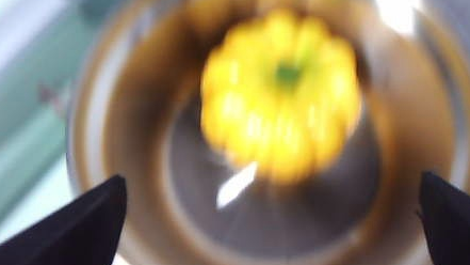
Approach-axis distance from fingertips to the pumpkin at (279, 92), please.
9.8 centimetres.

